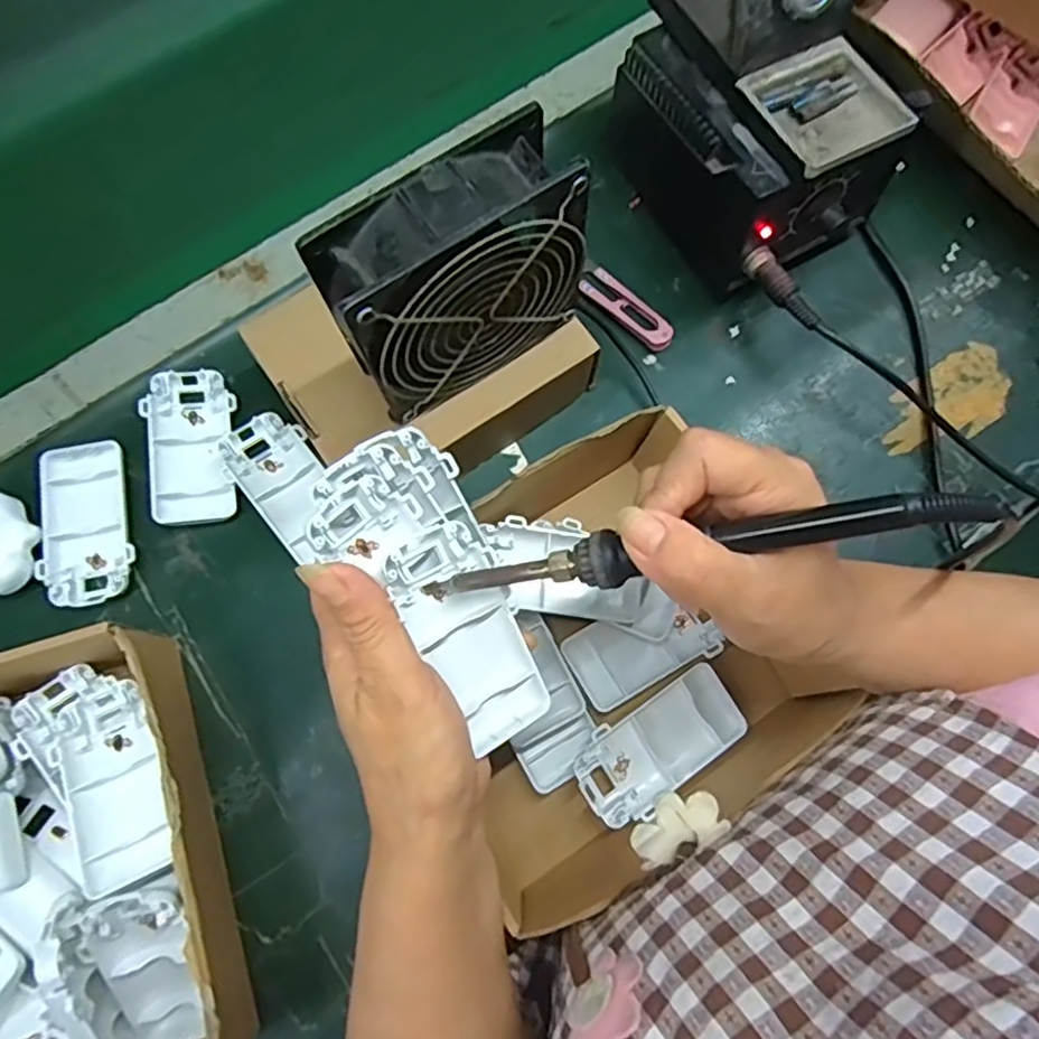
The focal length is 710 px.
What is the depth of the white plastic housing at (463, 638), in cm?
30.3
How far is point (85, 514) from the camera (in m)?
0.408
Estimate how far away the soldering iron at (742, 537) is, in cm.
27.0
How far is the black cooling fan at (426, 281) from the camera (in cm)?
34.0
